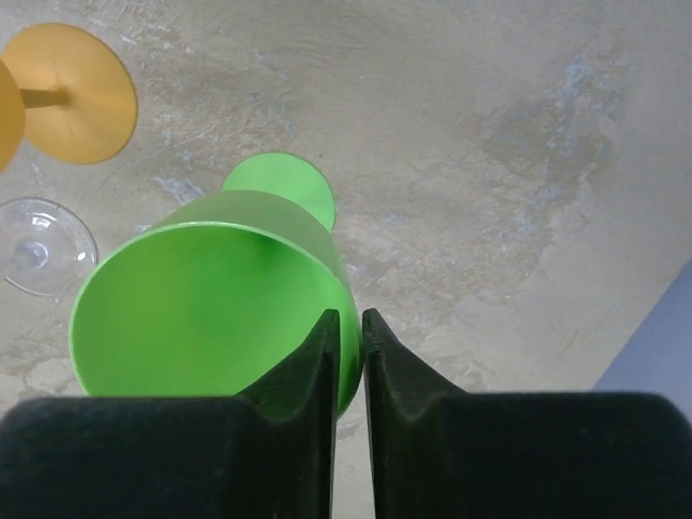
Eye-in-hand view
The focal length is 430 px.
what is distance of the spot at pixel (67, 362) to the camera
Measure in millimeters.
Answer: 308 millimeters from the camera.
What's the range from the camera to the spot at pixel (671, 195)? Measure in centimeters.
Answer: I'd say 28.9 centimeters.
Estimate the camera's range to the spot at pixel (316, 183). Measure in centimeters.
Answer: It's 26.9 centimeters away.
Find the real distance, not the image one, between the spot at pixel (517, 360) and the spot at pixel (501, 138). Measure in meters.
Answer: Around 0.172 meters.
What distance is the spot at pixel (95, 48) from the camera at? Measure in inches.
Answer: Depth: 9.2 inches.
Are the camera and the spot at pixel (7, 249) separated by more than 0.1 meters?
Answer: yep
